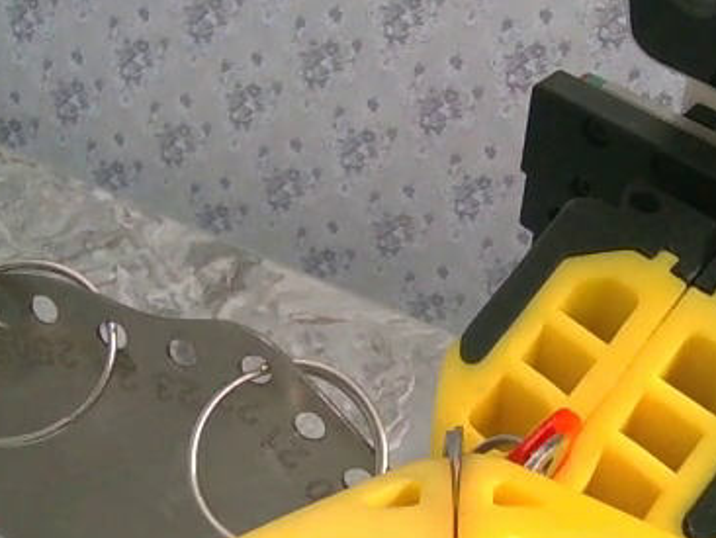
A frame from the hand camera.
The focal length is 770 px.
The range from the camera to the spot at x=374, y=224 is 744 mm.
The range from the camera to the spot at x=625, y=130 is 142 mm.
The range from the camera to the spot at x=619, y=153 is 145 mm.
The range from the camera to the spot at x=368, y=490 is 83 mm.
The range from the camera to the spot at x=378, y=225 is 744 mm.
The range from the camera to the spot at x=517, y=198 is 695 mm.
